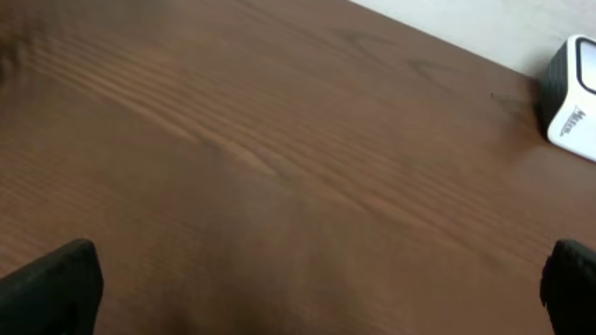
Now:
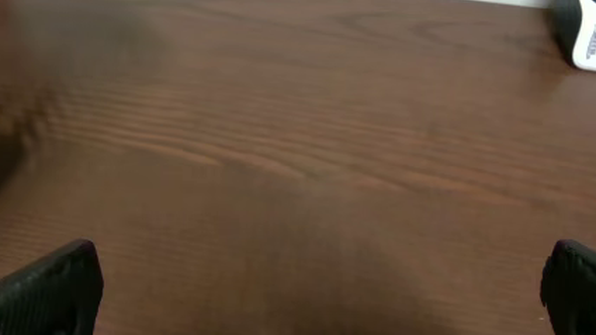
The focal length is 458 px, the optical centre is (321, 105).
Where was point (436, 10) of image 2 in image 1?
[433, 51]
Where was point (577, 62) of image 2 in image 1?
[550, 136]
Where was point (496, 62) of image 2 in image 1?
[478, 116]
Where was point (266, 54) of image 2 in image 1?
[265, 46]
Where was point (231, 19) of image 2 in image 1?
[238, 2]
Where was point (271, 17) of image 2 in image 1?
[278, 12]
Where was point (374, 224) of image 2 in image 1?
[332, 239]
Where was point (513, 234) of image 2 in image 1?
[459, 281]
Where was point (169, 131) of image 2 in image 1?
[153, 95]
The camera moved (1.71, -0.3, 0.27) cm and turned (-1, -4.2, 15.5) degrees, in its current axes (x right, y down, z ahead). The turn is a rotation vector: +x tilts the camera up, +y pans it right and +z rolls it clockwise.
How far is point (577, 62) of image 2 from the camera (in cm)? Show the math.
In image 1: (550, 136)
Lens distortion: small
Corrected for the turn = (550, 136) rotated by (1, 4.2, -15.5) degrees = (592, 60)
Disparity in x = 592 - 577 = 15 px
Pixels from centre = 592 - 321 = 271 px
Depth = (focal length * move right - pixels from centre * move ahead) / disparity = (458 * 1.71 - 271 * 0.27) / 15 = (783.18 - 73.17) / 15 = 710.01 / 15 = 47.3 cm
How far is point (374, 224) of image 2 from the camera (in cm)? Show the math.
In image 1: (332, 239)
Lens distortion: small
Corrected for the turn = (332, 239) rotated by (1, 4.2, -15.5) degrees = (400, 219)
Disparity in x = 400 - 374 = 26 px
Pixels from centre = 400 - 321 = 79 px
Depth = (focal length * move right - pixels from centre * move ahead) / disparity = (458 * 1.71 - 79 * 0.27) / 26 = (783.18 - 21.33) / 26 = 761.85 / 26 = 29.3 cm
